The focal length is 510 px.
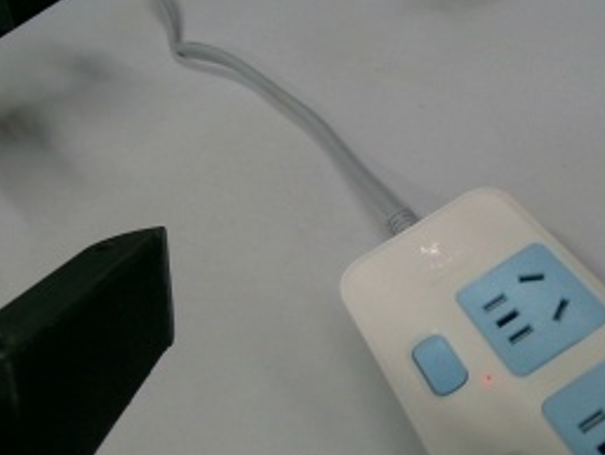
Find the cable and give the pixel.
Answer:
[286, 100]

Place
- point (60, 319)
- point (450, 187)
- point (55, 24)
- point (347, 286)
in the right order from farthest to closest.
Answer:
point (55, 24)
point (450, 187)
point (347, 286)
point (60, 319)

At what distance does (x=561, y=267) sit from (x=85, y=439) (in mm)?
134

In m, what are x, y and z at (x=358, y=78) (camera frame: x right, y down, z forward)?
(0.033, -0.085, 0.289)

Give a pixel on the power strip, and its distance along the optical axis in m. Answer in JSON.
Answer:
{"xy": [526, 357], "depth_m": 0.140}

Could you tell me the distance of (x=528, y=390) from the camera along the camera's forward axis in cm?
13.6

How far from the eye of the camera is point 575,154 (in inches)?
8.08

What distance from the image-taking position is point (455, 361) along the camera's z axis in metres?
0.148

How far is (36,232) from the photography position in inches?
12.59

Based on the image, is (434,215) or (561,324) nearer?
(561,324)

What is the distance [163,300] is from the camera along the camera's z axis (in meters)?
0.094

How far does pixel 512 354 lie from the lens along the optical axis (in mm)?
143

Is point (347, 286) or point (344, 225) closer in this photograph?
point (347, 286)

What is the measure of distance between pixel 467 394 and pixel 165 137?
249 millimetres

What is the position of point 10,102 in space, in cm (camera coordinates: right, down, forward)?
(-23.6, -10.3, 44.3)

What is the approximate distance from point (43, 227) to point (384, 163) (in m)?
0.207

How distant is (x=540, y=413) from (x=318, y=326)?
9.6 cm

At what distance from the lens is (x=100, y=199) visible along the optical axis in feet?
1.036

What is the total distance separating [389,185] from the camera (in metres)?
0.235
